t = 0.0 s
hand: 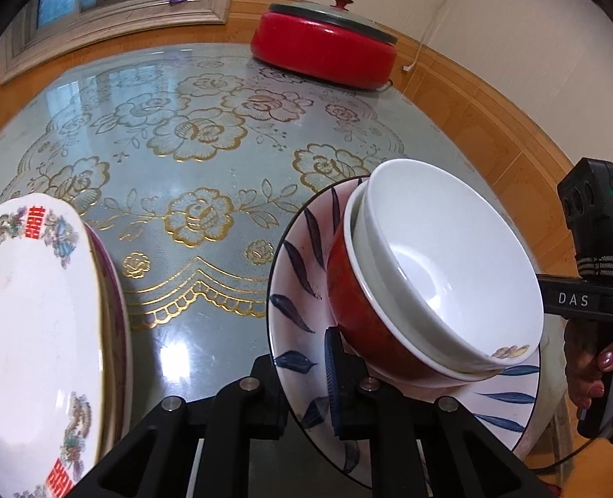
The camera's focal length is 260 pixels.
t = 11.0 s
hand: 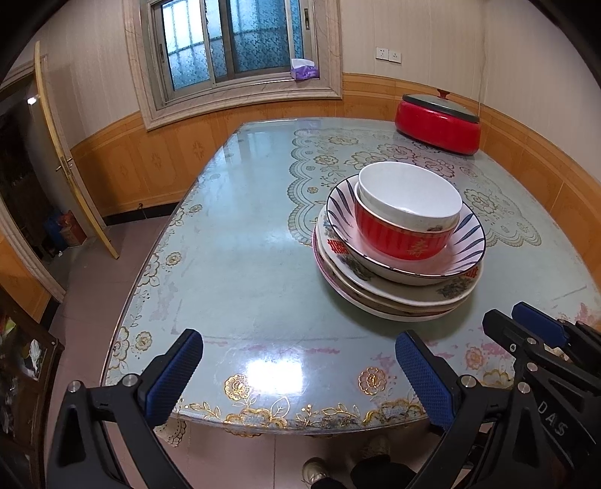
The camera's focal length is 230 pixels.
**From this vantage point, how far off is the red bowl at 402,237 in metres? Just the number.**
0.190

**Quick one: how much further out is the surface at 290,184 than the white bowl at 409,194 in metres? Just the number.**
0.209

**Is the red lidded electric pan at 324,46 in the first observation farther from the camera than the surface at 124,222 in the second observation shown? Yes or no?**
No.

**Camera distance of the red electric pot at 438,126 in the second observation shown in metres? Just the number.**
0.513

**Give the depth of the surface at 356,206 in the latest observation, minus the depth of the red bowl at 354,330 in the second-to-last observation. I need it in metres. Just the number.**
0.120

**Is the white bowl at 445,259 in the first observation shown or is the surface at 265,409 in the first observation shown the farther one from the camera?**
white bowl at 445,259 in the first observation shown

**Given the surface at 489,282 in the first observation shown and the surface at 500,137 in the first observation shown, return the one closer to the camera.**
surface at 489,282 in the first observation shown

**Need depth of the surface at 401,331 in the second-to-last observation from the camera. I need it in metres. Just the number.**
0.082

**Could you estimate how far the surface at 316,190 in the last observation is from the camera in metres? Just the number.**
0.393

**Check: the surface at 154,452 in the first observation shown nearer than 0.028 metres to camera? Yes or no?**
No.

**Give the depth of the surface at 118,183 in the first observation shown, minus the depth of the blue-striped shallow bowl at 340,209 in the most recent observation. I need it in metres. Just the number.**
-0.068

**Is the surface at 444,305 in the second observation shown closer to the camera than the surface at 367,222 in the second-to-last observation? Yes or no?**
No.

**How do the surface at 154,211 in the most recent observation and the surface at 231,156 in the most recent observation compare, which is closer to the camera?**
surface at 231,156 in the most recent observation

